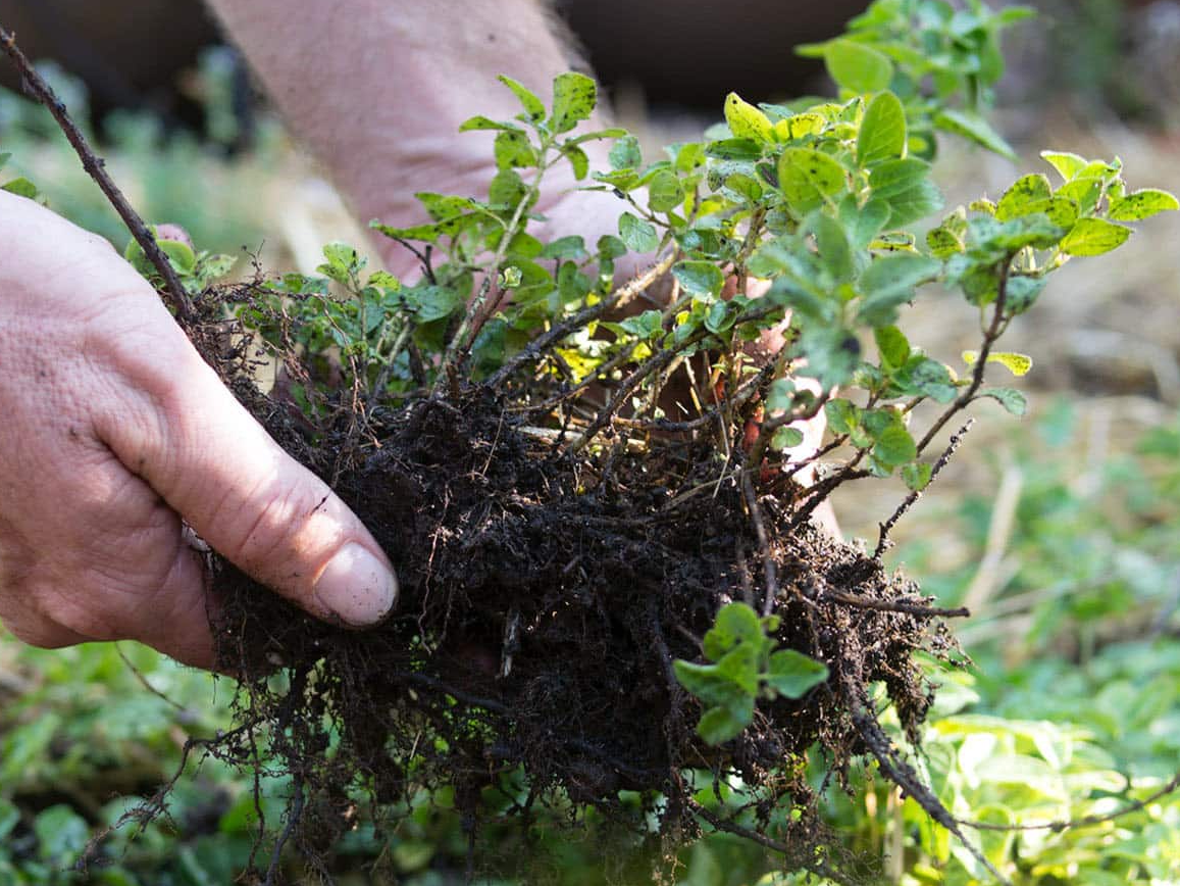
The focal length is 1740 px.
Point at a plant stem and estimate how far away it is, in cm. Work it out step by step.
Location: (492, 284)
Endpoints: (433, 395), (548, 157)
Size in the image = √((548 − 433)² + (395 − 157)²) = 264 px
Physical size ≈ 6.4 cm
Distance from the camera = focal length × physical size ÷ size in the image = 1740 × 6.4 ÷ 264 = 42.2 cm
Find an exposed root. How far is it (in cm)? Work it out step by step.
Location: (554, 626)
Endpoints: (214, 567), (926, 684)
Size in the image = √((926 − 214)² + (684 − 567)²) = 722 px
Physical size ≈ 16.4 cm
Distance from the camera = focal length × physical size ÷ size in the image = 1740 × 16.4 ÷ 722 = 39.5 cm
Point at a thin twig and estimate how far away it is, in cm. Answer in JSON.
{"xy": [1119, 810], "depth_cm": 33.2}
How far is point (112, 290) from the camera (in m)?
0.374
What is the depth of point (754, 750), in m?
0.368
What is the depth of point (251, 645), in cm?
41.3
